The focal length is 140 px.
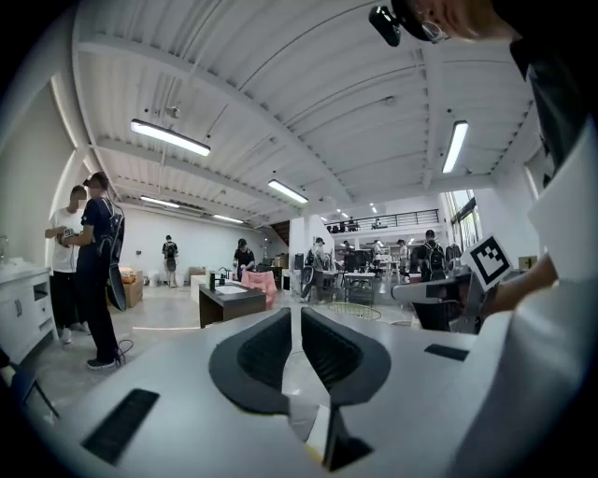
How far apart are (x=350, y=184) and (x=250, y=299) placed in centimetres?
319.3

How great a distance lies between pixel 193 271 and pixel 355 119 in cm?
586.0

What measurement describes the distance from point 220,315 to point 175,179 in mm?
3314

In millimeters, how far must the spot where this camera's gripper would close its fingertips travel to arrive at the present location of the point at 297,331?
2259

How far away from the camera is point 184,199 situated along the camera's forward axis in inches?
135.66

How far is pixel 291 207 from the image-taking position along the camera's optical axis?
4.55 metres

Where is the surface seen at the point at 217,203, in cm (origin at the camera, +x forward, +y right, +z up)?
(425.8, -257.0, 121.5)

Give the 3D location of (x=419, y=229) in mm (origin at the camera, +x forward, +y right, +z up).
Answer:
(5040, 5510, 458)

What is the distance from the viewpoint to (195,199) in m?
3.71

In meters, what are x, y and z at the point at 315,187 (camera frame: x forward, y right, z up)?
(3.340, 0.510, 1.299)

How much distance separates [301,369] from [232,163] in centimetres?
332.6

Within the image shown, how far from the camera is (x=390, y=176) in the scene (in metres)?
2.63

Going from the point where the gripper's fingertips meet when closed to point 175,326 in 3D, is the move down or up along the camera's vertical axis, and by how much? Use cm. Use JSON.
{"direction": "down", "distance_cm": 125.0}

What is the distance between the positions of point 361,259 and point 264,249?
353.2cm

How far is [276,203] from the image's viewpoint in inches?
159.72

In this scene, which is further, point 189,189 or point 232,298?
point 189,189

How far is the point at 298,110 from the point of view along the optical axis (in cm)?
138.8

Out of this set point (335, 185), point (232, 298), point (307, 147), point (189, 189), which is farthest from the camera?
point (189, 189)

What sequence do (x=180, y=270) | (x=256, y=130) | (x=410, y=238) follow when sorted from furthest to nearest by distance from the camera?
(x=410, y=238) → (x=180, y=270) → (x=256, y=130)

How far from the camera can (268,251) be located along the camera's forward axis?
542.1cm

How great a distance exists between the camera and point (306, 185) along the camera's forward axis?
10.739ft

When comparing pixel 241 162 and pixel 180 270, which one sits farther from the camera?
pixel 180 270

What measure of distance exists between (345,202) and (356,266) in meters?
1.85

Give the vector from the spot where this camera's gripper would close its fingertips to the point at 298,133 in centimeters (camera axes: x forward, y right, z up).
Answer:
(167.0, 4.8, 160.6)

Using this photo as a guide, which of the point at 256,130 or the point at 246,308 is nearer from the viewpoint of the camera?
the point at 246,308

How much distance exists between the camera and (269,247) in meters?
5.43

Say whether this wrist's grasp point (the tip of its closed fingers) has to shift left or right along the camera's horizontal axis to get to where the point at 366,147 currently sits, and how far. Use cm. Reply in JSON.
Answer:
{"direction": "right", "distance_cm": 117.1}
